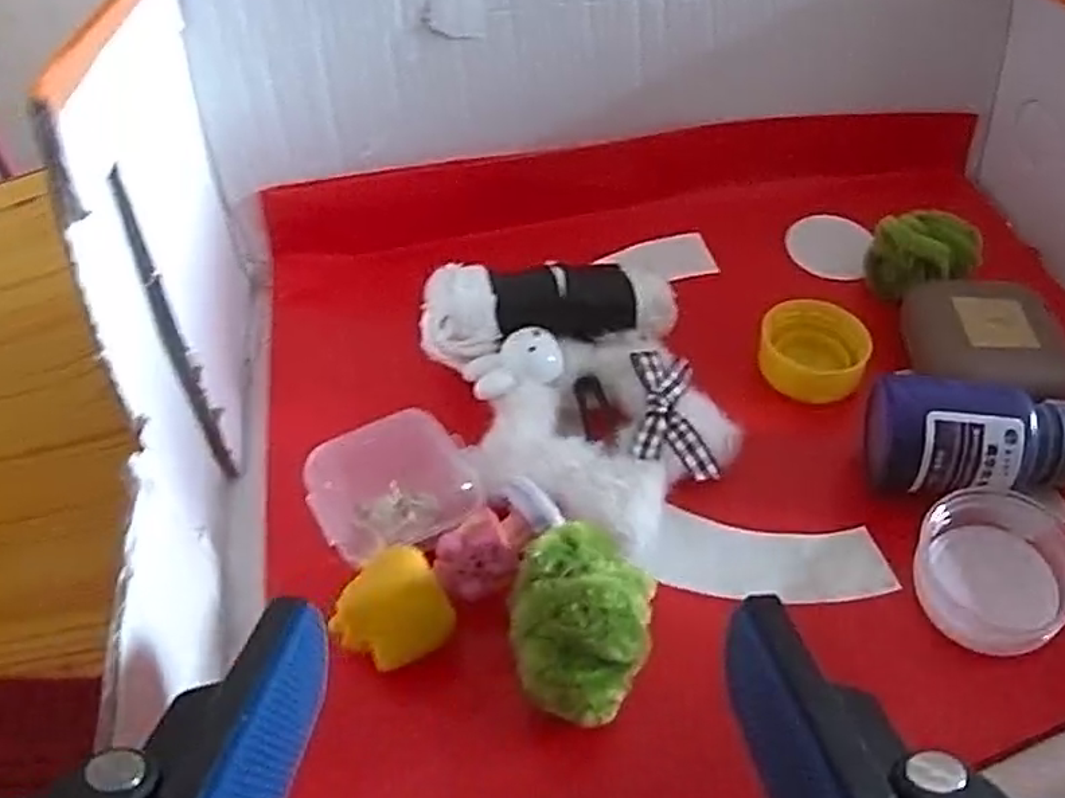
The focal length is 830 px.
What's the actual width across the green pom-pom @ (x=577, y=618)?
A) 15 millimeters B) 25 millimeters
B

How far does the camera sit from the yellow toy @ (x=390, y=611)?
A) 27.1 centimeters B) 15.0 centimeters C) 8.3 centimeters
B

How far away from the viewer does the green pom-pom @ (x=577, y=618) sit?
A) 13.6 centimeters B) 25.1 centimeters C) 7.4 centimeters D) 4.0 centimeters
A

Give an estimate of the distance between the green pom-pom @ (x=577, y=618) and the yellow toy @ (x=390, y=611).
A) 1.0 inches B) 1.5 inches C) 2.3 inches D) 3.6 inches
B

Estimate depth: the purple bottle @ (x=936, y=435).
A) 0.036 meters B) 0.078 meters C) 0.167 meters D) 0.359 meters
C

